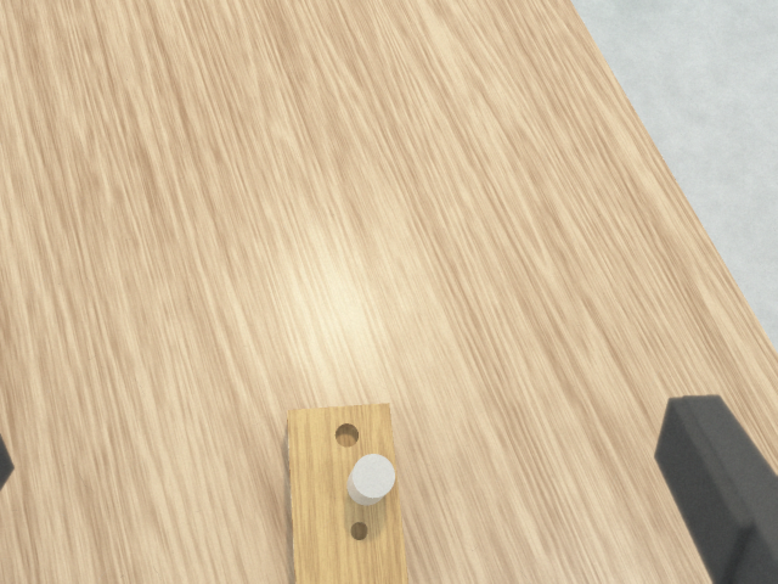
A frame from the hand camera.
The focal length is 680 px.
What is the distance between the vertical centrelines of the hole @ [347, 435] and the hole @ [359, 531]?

Around 2 inches.

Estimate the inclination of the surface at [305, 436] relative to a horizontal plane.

Around 0°.

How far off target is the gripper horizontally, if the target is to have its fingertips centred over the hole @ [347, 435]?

Around 3 inches.

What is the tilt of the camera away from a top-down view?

Around 25°.

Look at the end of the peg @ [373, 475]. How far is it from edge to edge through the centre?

Around 1 inch.

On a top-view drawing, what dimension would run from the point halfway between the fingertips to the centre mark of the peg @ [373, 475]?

Around 2 inches.

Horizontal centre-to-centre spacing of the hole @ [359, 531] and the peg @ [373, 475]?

Around 1 inch.

